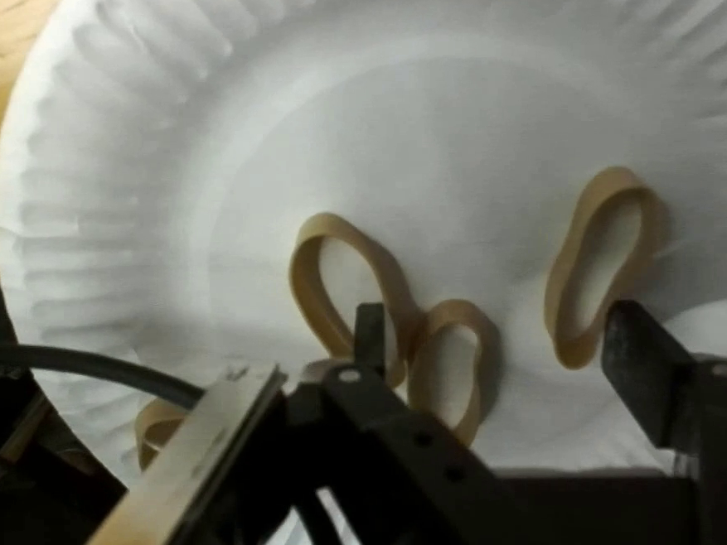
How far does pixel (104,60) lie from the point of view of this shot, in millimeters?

I'd say 136 mm.

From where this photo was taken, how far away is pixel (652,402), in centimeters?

13.7 cm or so.

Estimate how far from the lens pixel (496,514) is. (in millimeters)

Somewhere near 76 mm.

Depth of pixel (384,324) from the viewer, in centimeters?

15.2 cm from the camera.

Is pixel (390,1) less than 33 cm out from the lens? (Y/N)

Y

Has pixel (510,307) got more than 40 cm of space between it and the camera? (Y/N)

N

